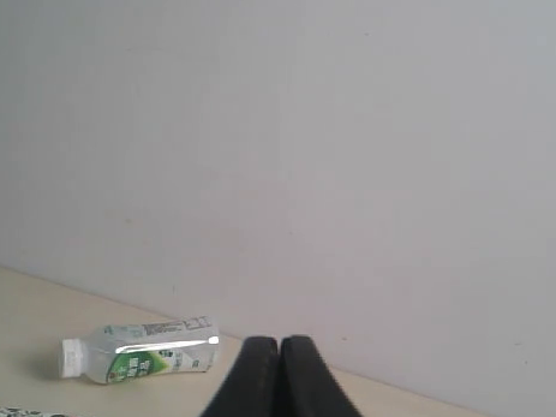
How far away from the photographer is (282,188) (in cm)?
72.9

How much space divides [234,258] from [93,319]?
8.17 inches

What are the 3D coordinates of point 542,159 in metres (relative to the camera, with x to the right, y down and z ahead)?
(0.276, -0.051, 0.625)

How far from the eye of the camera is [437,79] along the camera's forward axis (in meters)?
0.641

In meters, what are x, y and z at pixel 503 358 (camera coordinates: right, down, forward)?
(0.261, 0.173, 0.687)

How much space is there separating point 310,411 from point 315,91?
0.625 meters

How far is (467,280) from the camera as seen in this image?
0.680 meters

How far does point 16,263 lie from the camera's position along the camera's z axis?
0.898 meters

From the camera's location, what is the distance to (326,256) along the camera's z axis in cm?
73.1

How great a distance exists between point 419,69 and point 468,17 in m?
0.069

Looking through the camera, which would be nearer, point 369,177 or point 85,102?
point 369,177

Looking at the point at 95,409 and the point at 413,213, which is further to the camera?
the point at 413,213

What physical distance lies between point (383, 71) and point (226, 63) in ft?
0.623

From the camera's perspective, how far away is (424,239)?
0.685 meters

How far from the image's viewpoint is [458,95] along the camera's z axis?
0.638 m

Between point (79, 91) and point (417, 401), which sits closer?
point (417, 401)

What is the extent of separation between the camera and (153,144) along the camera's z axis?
774 millimetres

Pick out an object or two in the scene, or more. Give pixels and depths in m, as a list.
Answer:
- pale wall (374, 130): 0.676 m
